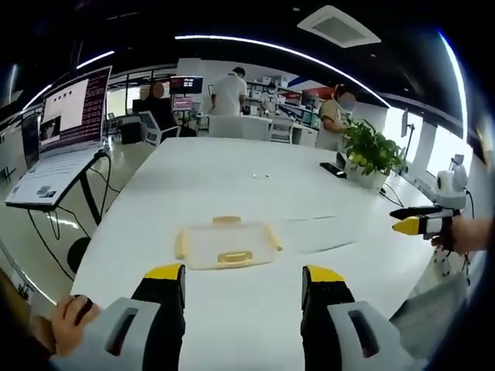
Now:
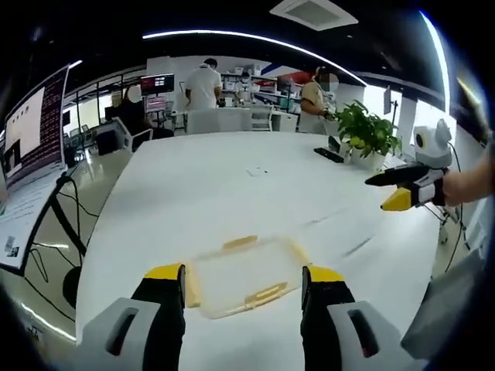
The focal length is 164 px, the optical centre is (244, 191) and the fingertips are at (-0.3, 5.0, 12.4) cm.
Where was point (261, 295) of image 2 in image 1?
[230, 256]
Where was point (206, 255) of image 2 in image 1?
[198, 226]
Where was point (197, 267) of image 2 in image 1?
[189, 232]
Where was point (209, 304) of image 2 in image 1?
[192, 259]
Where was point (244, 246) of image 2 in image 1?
[229, 225]
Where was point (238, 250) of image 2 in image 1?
[224, 227]
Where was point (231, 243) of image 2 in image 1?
[219, 218]
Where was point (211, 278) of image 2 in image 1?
[198, 241]
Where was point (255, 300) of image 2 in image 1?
[226, 260]
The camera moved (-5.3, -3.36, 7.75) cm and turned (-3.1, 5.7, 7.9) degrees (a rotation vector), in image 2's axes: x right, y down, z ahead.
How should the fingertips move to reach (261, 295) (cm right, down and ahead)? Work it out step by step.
Match in image 1: (230, 256)
Lens distortion: too large to triangulate
Depth by eye ≈ 17.7 cm
Right of the camera ≈ 2.2 cm
Down from the camera ≈ 13.2 cm
From the fingertips = (right, down, depth) - fingertips = (2.2, 13.2, 17.7) - (-0.3, 5.0, 12.4) = (2.5, 8.2, 5.3) cm
Is that point where the fingertips would close? no
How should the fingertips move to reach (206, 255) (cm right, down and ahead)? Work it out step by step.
Match in image 1: (198, 226)
Lens distortion: too large to triangulate
Depth by eye ≈ 25.3 cm
Right of the camera ≈ -6.4 cm
Down from the camera ≈ 10.6 cm
From the fingertips = (right, down, depth) - fingertips = (-6.4, 10.6, 25.3) - (-0.3, 5.0, 12.4) = (-6.1, 5.6, 12.9) cm
Is that point where the fingertips would close? no
